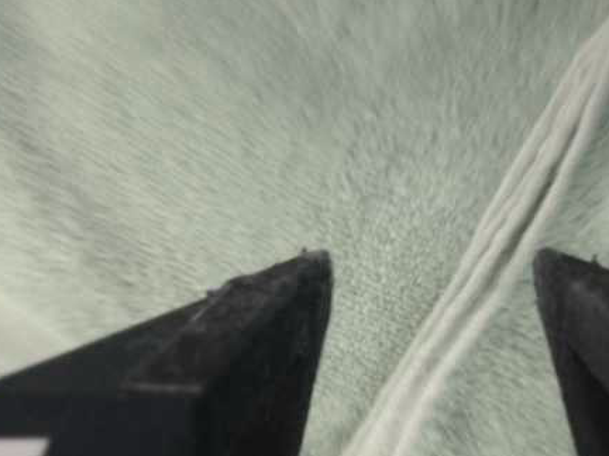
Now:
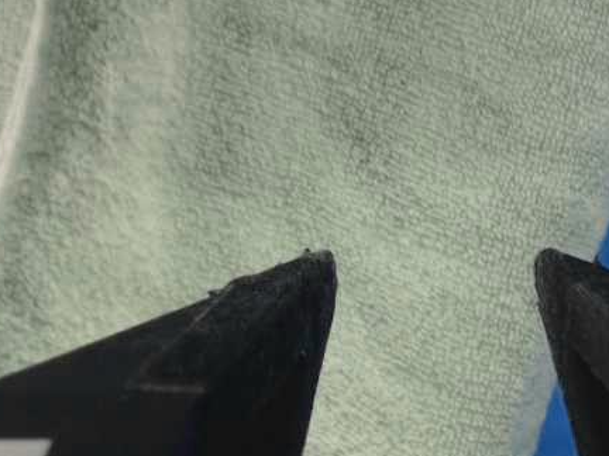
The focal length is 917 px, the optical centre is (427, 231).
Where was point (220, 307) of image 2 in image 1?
on the gripper
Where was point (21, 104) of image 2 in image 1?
[503, 219]
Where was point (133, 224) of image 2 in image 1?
hidden
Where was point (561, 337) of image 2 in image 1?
on the gripper
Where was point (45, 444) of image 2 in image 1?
on the gripper
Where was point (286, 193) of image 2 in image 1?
out of view
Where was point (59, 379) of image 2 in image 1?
on the gripper
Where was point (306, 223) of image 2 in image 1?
out of view
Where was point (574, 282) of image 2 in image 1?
on the gripper
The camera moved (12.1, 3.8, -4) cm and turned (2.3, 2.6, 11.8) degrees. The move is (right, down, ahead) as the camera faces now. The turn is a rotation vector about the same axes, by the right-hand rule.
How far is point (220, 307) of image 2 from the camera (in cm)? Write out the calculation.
Same point in image 1: it moves with the camera, so can't triangulate
Estimated depth ≈ 11.5 cm
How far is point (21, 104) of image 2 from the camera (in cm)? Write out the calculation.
Same point in image 1: (503, 219)
Lens distortion: small
Without the rotation = (503, 219) rotated by (-2.3, -2.6, -11.8) degrees = (461, 245)
Parallax in x = 461 - 21 = 440 px
Pixels from centre = 461 - 427 = 34 px
Depth = (focal length · move right - pixels from centre · move ahead) / parallax = (917 · 12.1 - 34 · (-4)) / 440 = (11095.7 - (-136)) / 440 = 11231.7 / 440 = 25.5 cm
